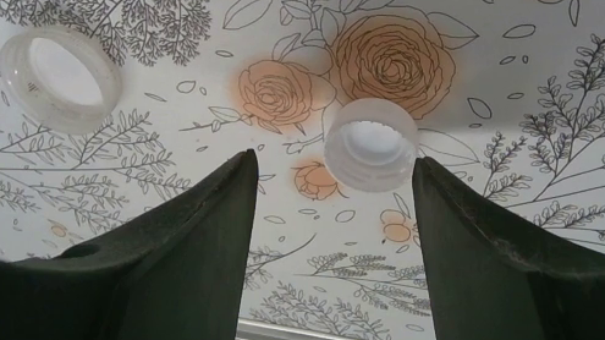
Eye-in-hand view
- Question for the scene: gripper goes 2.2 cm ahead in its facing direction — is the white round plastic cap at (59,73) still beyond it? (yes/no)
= Yes.
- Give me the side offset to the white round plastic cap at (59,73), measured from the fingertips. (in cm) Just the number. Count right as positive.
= -9.9
